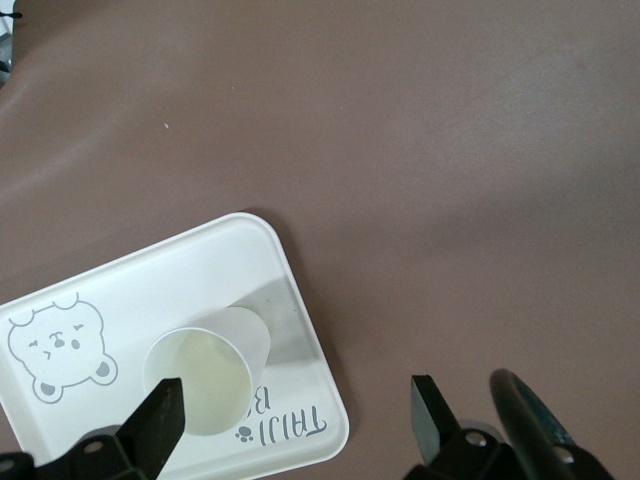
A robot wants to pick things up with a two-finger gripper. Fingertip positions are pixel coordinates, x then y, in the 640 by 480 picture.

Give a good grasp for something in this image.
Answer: [[171, 319], [260, 405]]

